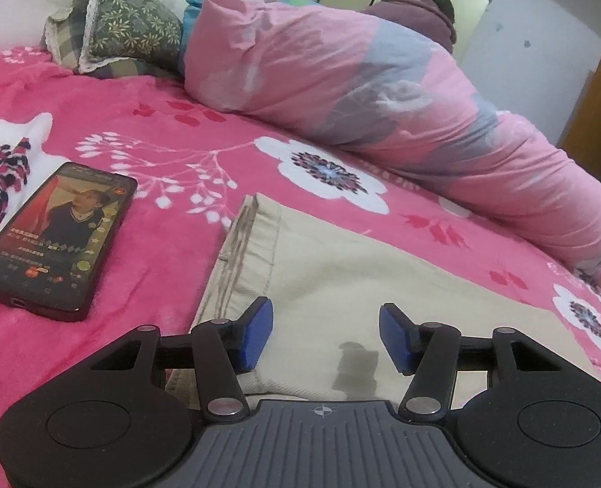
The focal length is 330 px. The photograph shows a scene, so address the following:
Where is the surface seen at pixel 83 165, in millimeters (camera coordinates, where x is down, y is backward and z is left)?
(-63, -235, 184)

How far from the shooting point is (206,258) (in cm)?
21.7

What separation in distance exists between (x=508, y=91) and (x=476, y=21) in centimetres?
66.0

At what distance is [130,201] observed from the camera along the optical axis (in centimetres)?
23.2

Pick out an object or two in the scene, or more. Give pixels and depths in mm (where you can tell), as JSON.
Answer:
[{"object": "green patterned pillow", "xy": [121, 12], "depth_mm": 436}, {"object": "dark stain", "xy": [355, 366]}, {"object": "rolled pink quilt", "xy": [391, 84], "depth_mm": 539}, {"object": "phone", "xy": [53, 240], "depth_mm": 158}, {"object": "folded beige garment", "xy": [368, 276]}, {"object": "pink flowered bedspread", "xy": [143, 124], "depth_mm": 378}]

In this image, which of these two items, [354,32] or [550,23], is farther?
[550,23]

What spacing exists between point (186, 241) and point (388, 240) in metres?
0.252

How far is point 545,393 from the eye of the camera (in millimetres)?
55

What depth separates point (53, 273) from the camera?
0.141 meters

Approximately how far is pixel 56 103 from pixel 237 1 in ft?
1.121

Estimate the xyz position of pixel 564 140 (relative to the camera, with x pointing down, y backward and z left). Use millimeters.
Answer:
(-725, -1758, -1864)

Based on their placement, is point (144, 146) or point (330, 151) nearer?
point (144, 146)

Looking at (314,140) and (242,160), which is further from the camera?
(314,140)

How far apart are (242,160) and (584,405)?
417 mm

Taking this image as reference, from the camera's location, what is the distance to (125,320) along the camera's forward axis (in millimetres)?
146

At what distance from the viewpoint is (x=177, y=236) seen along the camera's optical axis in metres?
0.224

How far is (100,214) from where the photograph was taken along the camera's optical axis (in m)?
0.197

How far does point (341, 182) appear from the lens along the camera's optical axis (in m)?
0.521
